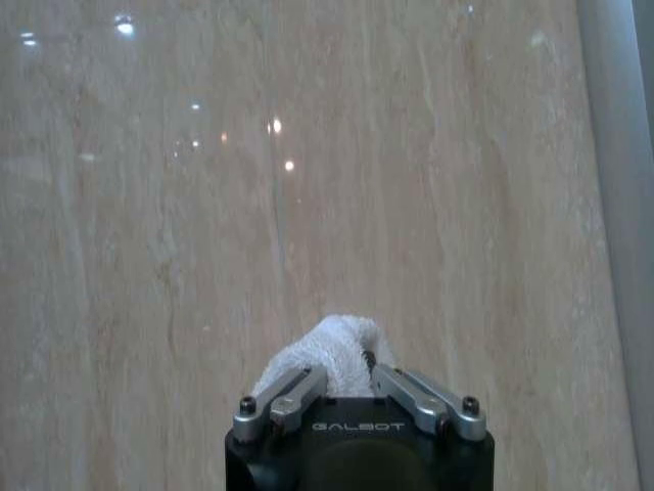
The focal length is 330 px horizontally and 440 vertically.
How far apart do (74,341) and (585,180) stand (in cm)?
39.5

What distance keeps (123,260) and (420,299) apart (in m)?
0.226

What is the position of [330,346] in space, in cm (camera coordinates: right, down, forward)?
(0.0, 3.8, 17.1)

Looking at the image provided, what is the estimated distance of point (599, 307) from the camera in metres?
0.241

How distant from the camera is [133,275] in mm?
251

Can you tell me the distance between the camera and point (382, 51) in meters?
0.256

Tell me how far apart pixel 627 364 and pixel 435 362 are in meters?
0.135

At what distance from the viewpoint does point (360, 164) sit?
0.251 meters

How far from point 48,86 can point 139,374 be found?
0.609ft

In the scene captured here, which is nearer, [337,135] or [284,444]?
[284,444]

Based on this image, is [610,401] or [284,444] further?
[610,401]

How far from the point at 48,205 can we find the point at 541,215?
0.376m

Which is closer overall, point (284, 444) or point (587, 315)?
point (284, 444)

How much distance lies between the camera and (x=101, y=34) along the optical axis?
26.2 cm

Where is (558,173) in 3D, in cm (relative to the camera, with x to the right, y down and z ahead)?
(17.0, -4.2, 24.7)

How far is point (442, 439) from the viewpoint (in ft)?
0.394

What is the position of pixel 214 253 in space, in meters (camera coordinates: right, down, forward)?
(-0.088, 0.003, 0.250)

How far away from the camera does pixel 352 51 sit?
256 millimetres

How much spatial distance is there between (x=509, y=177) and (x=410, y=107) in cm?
8.4

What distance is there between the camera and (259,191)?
0.826ft

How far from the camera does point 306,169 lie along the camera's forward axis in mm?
252
